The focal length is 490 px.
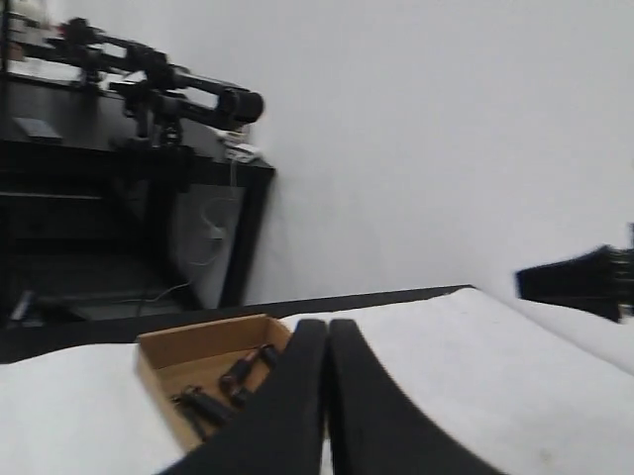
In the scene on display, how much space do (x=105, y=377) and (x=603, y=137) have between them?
68.5 centimetres

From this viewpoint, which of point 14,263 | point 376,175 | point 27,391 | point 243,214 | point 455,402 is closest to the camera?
point 27,391

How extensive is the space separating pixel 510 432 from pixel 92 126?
3.832 ft

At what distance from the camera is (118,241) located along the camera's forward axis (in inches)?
85.34

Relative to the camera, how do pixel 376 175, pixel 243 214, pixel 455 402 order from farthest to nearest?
pixel 243 214
pixel 376 175
pixel 455 402

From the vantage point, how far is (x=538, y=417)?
57.7 cm

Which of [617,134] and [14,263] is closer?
[617,134]

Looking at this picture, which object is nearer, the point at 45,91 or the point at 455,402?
the point at 455,402

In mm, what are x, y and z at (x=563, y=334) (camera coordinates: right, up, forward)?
(395, -192, 796)

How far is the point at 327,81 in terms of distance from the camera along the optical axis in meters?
1.189

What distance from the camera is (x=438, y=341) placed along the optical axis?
0.696 m

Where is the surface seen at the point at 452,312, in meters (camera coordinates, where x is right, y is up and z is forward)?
(0.220, -0.158, 0.806)

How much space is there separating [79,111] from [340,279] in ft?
2.882

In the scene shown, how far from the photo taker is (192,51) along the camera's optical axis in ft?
6.057

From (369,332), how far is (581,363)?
1.110 ft

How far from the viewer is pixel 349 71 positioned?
112.3cm

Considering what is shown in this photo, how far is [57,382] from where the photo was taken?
0.438 metres

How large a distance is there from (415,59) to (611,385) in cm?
64.2

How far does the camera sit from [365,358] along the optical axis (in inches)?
3.70

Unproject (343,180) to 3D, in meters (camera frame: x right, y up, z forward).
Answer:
(0.061, 0.086, 1.170)

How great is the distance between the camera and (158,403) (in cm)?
43.7

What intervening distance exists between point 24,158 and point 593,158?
41.48 inches

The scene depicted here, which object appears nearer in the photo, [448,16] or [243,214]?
[448,16]
